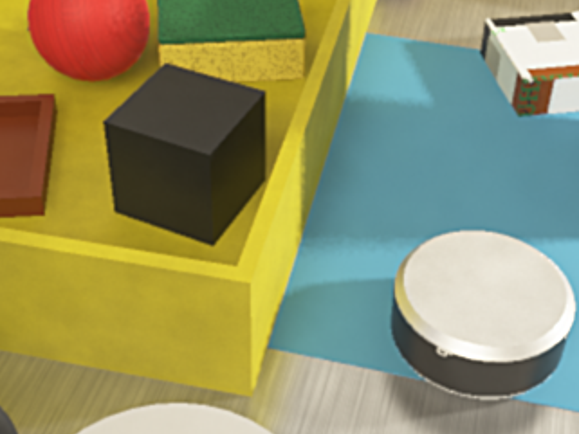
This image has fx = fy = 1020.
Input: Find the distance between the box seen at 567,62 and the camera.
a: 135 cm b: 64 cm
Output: b
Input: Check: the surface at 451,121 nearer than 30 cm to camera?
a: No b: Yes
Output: a
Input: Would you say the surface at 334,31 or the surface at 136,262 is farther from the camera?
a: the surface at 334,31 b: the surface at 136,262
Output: a
